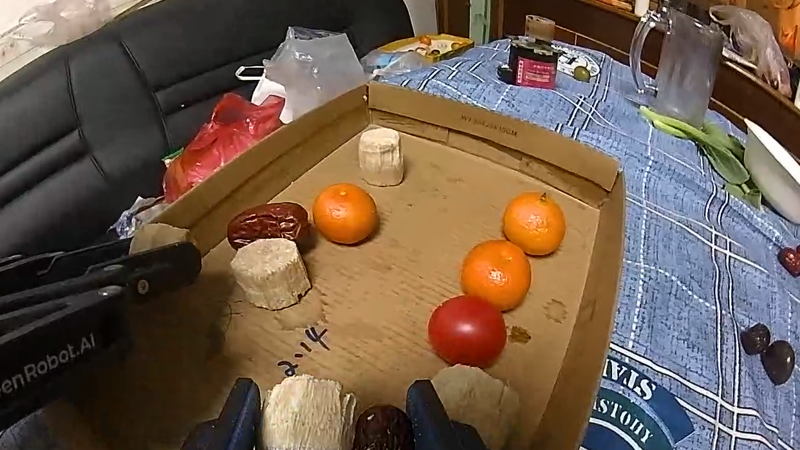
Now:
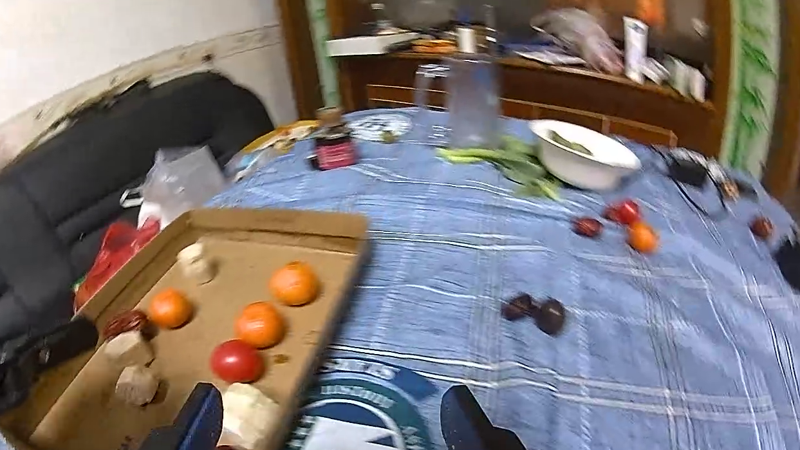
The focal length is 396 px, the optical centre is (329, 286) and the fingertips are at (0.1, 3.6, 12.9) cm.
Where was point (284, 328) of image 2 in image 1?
[528, 288]
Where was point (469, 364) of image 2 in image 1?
[717, 398]
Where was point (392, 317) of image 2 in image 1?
[646, 309]
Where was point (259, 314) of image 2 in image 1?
[506, 261]
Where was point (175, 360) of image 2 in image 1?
[346, 298]
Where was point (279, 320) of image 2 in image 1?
[525, 275]
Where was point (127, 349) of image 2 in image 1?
[276, 267]
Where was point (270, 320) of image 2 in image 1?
[520, 273]
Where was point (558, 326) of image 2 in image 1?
[785, 375]
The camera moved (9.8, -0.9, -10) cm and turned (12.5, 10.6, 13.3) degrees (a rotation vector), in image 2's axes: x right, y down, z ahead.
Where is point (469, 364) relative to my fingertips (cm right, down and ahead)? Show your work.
In image 1: (717, 398)
Lens distortion: too large to triangulate
Depth by eye ≈ 25.0 cm
Right of the camera ≈ 9.4 cm
Down from the camera ≈ 5.2 cm
From the fingertips = (right, down, depth) - fingertips = (9.4, 5.2, 25.0) - (0.1, 3.6, 12.9) = (9.3, 1.6, 12.1) cm
Between the fingers? no
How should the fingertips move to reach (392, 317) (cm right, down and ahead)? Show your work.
In image 1: (646, 309)
Lens distortion: too large to triangulate
Depth by eye ≈ 29.5 cm
Right of the camera = (x - centre x) · depth / focal length = (392 - 329) · 29.5 / 396 = 4.7 cm
Down from the camera = (y - centre y) · depth / focal length = (317 - 286) · 29.5 / 396 = 2.3 cm
From the fingertips = (right, down, depth) - fingertips = (4.7, 2.3, 29.5) - (0.1, 3.6, 12.9) = (4.6, -1.3, 16.6) cm
Between the fingers? no
